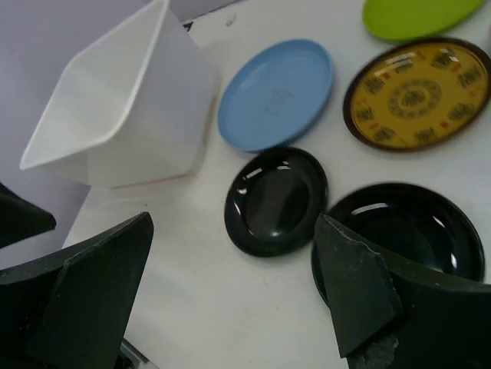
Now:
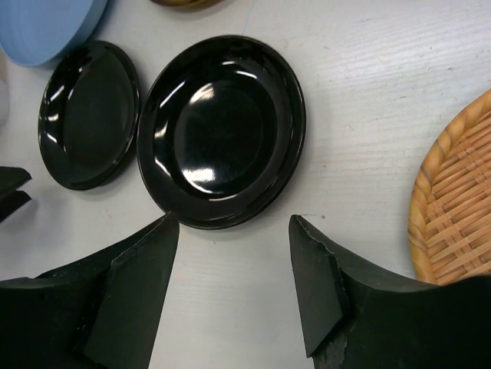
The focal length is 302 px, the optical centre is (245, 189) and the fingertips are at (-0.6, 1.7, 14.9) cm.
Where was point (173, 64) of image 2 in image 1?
[369, 190]
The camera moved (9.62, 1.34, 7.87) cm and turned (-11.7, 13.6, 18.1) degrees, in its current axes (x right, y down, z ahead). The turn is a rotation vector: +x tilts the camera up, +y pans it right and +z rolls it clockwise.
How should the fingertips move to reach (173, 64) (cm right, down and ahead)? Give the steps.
Same point in image 1: (369, 190)
Lens distortion: small
With the camera's turn undone = (369, 190) rotated by (11.7, -13.6, -18.1) degrees = (280, 103)
Disparity in x = 280 - 173 = 107 px
Pixels from centre = 280 - 245 = 35 px
Depth = (focal length · move right - pixels from centre · move ahead) / disparity = (302 · 9.62 - 35 · 7.87) / 107 = (2905.24 - 275.45) / 107 = 2629.79 / 107 = 24.6 cm
Right of the camera = (x - centre x) · depth / focal length = (173 - 245) · 24.6 / 302 = -5.9 cm
Down from the camera = (y - centre y) · depth / focal length = (64 - 189) · 24.6 / 302 = -10.2 cm
Offset = (right, down, depth) - fingertips = (-5.9, -10.2, 24.6) - (-0.6, 1.7, 14.9) = (-5.3, -11.9, 9.7) cm
Is that point where the fingertips would close? no
